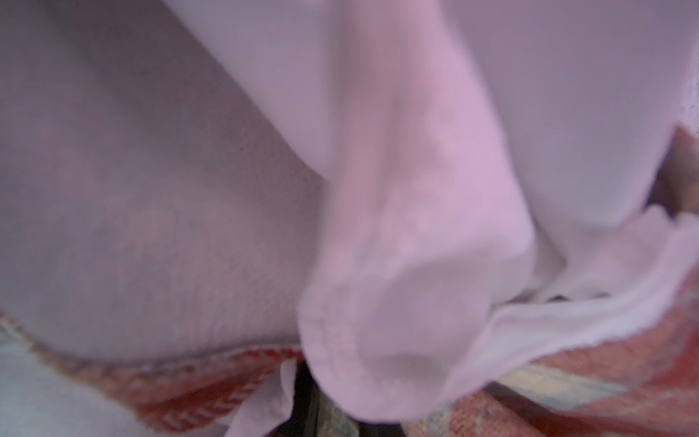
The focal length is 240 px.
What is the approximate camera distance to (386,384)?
0.083 m

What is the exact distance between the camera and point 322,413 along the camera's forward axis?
8.3 centimetres

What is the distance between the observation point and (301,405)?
7.0cm

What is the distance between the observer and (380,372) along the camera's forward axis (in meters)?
0.084

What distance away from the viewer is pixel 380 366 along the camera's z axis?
0.280 ft

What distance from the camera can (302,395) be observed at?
0.073 m

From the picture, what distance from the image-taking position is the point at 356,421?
3.24 inches
